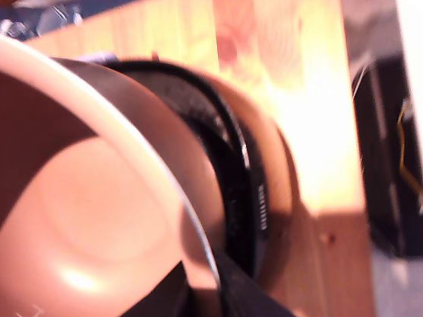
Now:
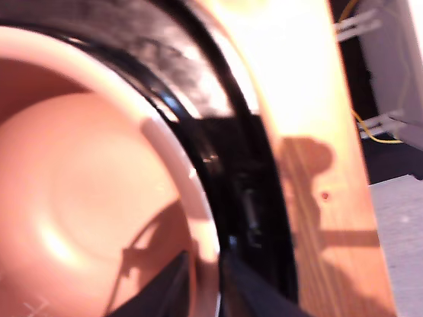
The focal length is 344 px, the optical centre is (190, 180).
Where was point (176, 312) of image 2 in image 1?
on the gripper
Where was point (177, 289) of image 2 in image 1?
on the gripper
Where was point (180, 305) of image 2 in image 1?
on the gripper
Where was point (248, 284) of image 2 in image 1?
on the gripper
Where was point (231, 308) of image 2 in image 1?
on the gripper
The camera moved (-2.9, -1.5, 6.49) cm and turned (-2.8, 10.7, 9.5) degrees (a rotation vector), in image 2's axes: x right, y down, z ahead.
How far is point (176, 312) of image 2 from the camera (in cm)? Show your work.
Same point in image 1: it moves with the camera, so can't triangulate
Depth by eye: about 10.2 cm
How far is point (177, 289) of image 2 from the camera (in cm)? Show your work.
Same point in image 1: it moves with the camera, so can't triangulate
Depth by eye: about 10.3 cm
